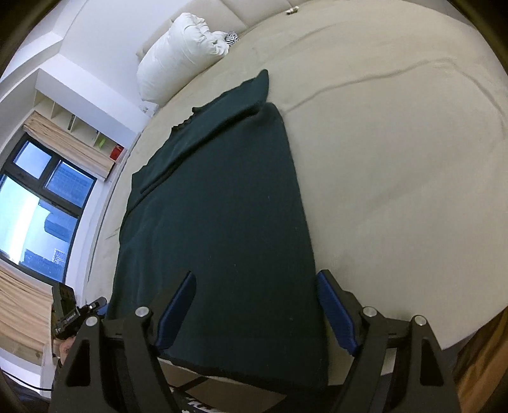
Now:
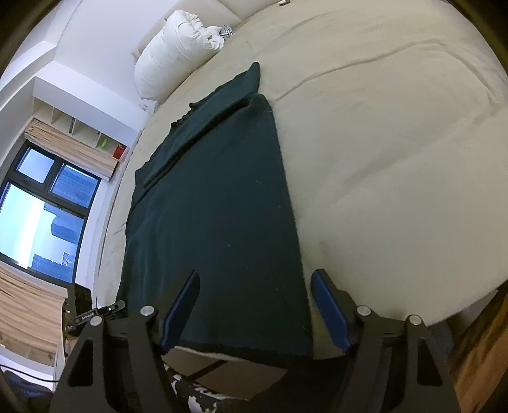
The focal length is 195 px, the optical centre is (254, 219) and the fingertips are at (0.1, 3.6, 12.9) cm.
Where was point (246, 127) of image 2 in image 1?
[254, 136]
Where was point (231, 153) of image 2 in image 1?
[237, 164]
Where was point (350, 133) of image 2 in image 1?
[367, 151]
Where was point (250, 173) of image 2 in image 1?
[258, 188]
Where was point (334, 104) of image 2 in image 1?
[350, 120]
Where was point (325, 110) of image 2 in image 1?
[341, 125]
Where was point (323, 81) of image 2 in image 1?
[337, 94]
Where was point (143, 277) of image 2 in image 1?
[137, 288]
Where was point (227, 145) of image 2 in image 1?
[233, 155]
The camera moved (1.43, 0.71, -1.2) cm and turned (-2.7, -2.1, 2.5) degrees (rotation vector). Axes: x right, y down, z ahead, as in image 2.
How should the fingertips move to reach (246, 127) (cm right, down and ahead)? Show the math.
Match in image 1: (254, 136)
Lens distortion: too large to triangulate
Estimated depth ≈ 23.6 cm
Right of the camera ≈ -1.1 cm
Down from the camera ≈ -12.1 cm
Offset = (right, down, depth) − fingertips = (-1.1, -12.1, 23.6) − (0.1, 3.6, 12.9) = (-1.2, -15.7, 10.7) cm
Would the fingertips close on that exact spot? no
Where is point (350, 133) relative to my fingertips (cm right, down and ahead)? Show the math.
Match in image 1: (367, 151)
Lens distortion: too large to triangulate
Estimated depth ≈ 13.8 cm
Right of the camera ≈ 8.0 cm
Down from the camera ≈ -7.2 cm
Offset = (right, down, depth) − fingertips = (8.0, -7.2, 13.8) − (0.1, 3.6, 12.9) = (7.9, -10.8, 0.9) cm
Would the fingertips close on that exact spot? no
